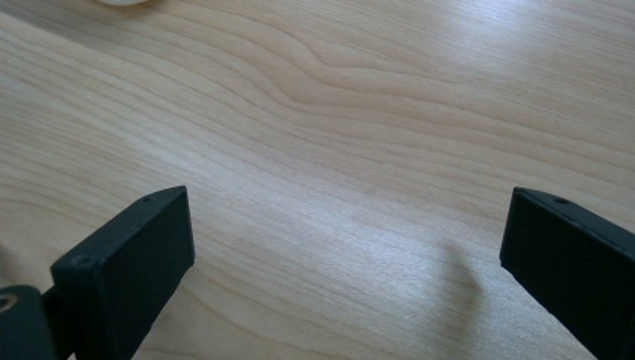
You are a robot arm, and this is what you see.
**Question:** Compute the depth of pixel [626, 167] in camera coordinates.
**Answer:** about 12.6 centimetres

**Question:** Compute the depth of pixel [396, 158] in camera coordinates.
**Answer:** about 12.8 centimetres

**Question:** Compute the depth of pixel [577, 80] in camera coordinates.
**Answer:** about 14.6 centimetres

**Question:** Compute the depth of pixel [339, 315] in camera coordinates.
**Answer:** about 10.2 centimetres

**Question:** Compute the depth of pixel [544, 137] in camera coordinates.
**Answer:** about 13.3 centimetres

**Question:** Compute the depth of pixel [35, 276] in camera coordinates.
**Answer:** about 10.8 centimetres

